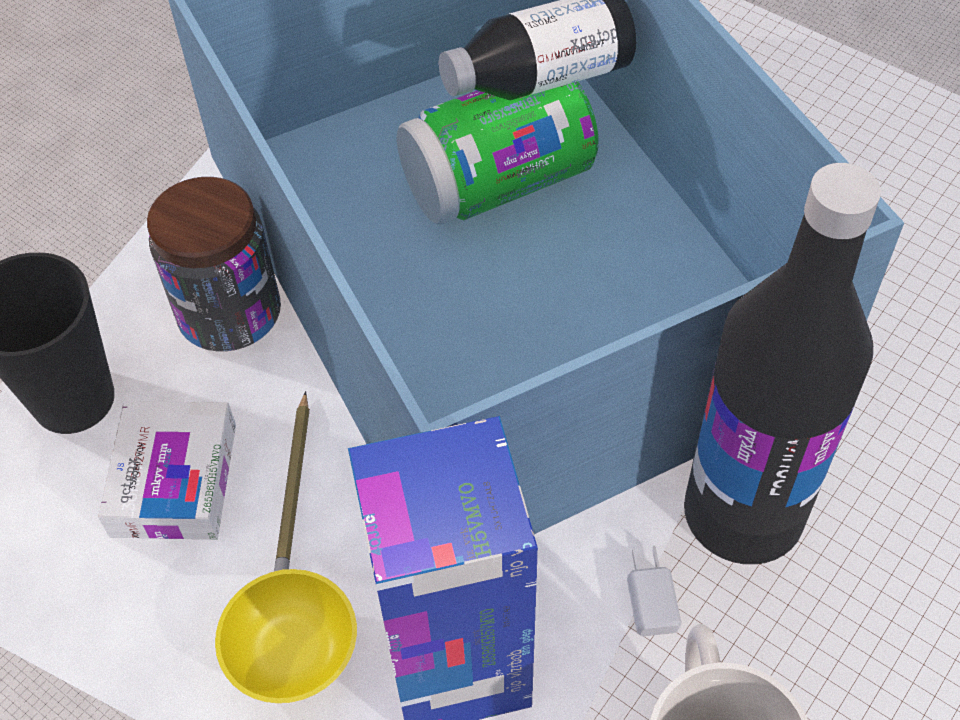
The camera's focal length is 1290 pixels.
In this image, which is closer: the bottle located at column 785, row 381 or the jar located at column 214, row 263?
bottle
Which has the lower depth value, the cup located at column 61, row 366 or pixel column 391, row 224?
cup located at column 61, row 366
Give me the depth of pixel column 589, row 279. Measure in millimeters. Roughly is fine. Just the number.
917
